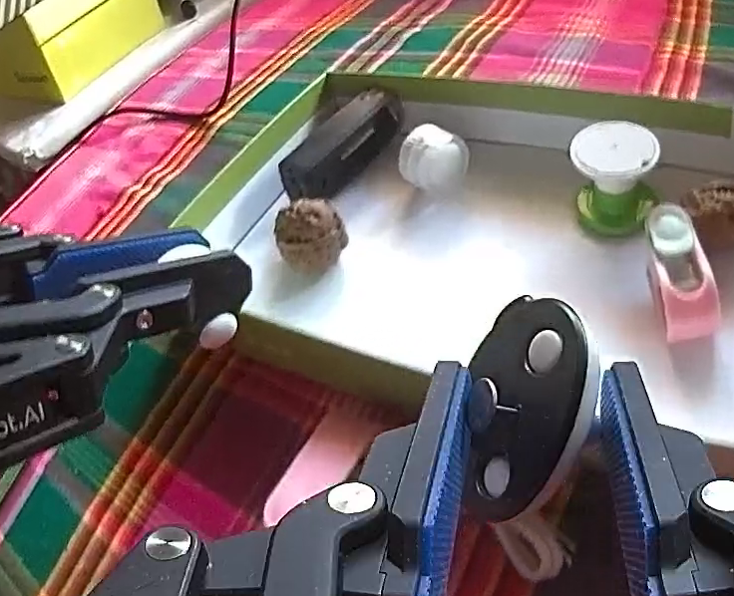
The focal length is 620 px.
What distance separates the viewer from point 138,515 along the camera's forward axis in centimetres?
20.7

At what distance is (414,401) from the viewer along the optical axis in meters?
0.185

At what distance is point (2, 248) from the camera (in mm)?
163

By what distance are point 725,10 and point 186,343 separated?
1.245 ft

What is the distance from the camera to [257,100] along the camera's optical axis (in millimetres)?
385

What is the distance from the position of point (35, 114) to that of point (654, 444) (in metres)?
0.612

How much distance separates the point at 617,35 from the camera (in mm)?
326

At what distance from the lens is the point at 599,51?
1.039ft

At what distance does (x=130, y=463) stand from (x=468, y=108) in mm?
214

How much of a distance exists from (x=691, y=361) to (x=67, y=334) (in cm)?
18.0

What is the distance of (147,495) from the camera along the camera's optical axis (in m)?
0.212

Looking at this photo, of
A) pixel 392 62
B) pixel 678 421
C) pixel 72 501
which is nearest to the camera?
pixel 678 421

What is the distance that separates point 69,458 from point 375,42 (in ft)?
1.052

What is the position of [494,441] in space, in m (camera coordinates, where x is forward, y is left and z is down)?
(0.115, -0.024, 0.028)

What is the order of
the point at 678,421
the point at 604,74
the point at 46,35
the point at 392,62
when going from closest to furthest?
the point at 678,421 < the point at 604,74 < the point at 392,62 < the point at 46,35

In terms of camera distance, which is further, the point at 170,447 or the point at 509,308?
the point at 170,447

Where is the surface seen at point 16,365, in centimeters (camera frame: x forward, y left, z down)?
(10.7, 7.0, 1.5)

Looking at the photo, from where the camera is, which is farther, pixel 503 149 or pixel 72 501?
pixel 503 149

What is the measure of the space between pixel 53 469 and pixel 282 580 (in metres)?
0.209

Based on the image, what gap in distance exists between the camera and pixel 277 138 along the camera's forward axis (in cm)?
28.9

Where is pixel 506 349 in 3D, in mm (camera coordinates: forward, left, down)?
(121, -28, 10)

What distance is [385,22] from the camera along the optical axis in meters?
0.423

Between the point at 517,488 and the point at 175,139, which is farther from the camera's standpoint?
the point at 175,139
